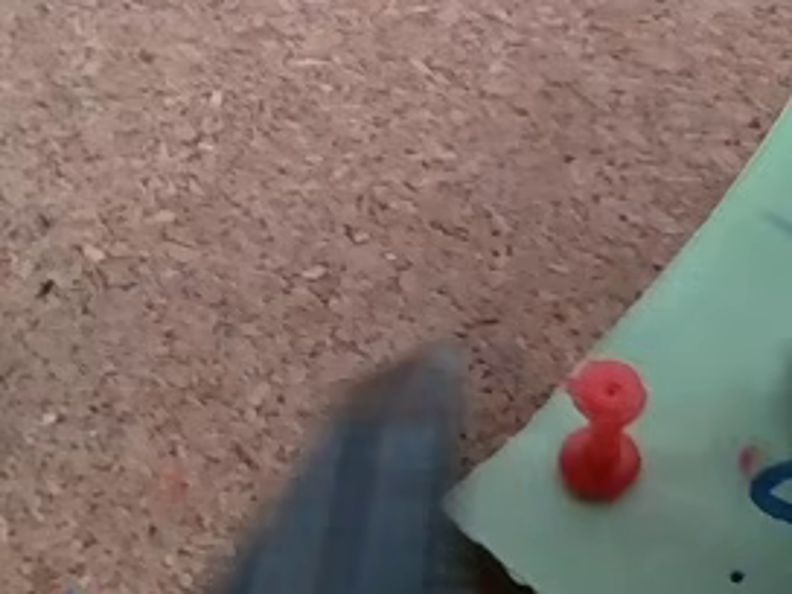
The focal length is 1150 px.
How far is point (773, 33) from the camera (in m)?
0.130
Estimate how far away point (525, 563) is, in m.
0.098
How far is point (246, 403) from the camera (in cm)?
11.0
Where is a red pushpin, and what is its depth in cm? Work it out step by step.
Position in the image: (604, 458)
Opposite edges: (596, 500), (608, 358)
Apparent size = √((608 - 596)² + (500 - 358)²) = 143 px
Actual size ≈ 1.3 cm
Distance = focal length · actual size / apparent size = 1150 · 1.3 / 143 = 10.5 cm
